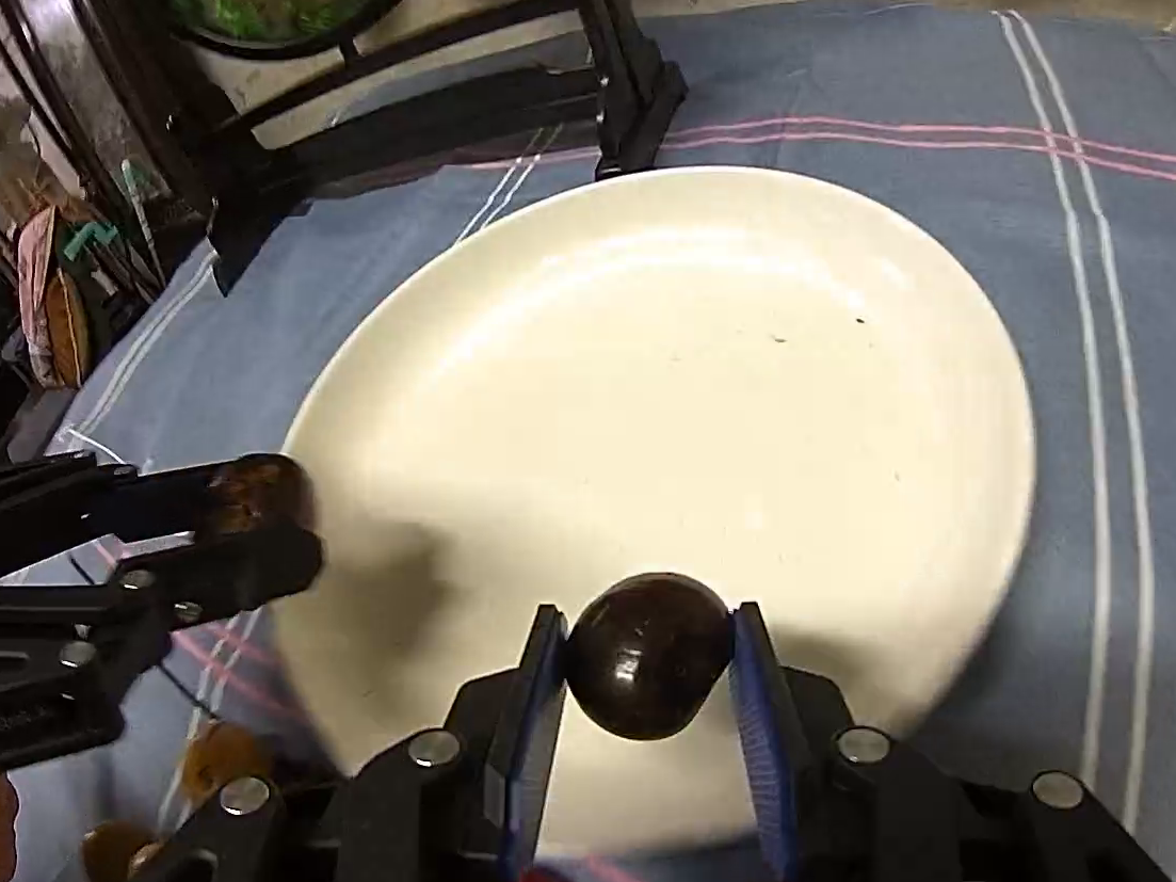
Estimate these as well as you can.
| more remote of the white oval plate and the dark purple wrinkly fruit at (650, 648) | the white oval plate |
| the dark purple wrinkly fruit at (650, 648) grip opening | 2.7 cm |
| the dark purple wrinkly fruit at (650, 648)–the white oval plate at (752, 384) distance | 13.1 cm |
